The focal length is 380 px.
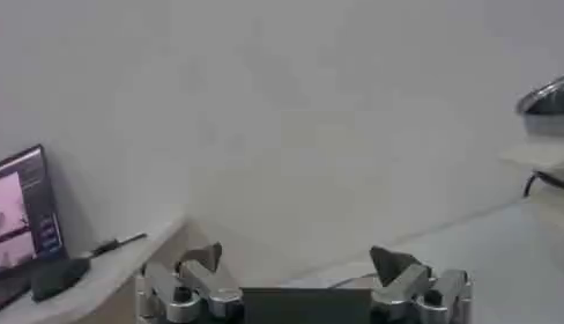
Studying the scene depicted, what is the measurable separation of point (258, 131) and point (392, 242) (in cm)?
33.4

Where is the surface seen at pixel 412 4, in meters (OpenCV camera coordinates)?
(0.224, -0.271, 0.652)

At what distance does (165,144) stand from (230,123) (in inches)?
5.51

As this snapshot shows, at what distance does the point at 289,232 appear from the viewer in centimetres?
76.0

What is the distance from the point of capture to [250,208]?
2.495 feet

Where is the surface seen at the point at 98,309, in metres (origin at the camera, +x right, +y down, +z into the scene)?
(-0.401, 0.322, 0.829)

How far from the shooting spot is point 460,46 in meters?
0.66

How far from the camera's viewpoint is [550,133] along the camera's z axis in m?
0.34

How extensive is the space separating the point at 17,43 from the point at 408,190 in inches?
32.58

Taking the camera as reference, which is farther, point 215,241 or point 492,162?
point 215,241

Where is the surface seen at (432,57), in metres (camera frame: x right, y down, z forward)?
(0.263, -0.183, 0.664)

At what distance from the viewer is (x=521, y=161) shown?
0.35m

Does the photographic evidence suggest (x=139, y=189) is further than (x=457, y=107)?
Yes

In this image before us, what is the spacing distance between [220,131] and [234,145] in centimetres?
3.8

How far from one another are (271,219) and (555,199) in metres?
0.49

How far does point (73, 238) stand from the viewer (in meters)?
0.82

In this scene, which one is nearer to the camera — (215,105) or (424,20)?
(424,20)

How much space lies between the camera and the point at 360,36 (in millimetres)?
672

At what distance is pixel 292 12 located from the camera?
2.230 ft

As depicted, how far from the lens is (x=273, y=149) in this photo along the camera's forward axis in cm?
73.1

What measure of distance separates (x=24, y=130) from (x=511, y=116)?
95.1 centimetres
